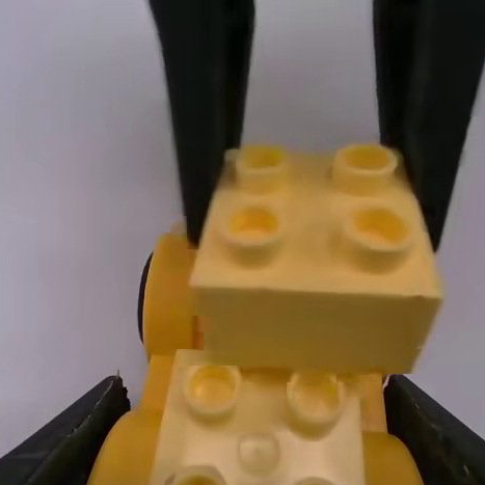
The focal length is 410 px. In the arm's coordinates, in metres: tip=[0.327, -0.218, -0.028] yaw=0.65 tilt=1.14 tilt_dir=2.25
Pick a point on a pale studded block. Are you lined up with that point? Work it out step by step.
Pale studded block: pixel (258, 452)
Spot straight below the gripper: (247, 400)
Error right in the picture ≈ 0.004 m
Error up in the picture ≈ -0.017 m
Picture right, in the arm's axes = (cos(yaw), sin(yaw)) = (cos(0.65), sin(0.65)) = (0.796, 0.605)
Picture up, in the arm's axes = (-sin(yaw), cos(yaw)) = (-0.605, 0.796)
Move = error right · picture right + error up · picture up = 0.004 · (0.796, 0.605) + (-0.017) · (-0.605, 0.796) = (0.013, -0.011) m
Goal = tip + move = (0.327, -0.218) + (0.013, -0.011) = (0.340, -0.229) m
Length of the move = √(0.013² + (-0.011)²) = 0.017 m
Lined up (within 0.02 m)? 0.017 < 0.02, so yes
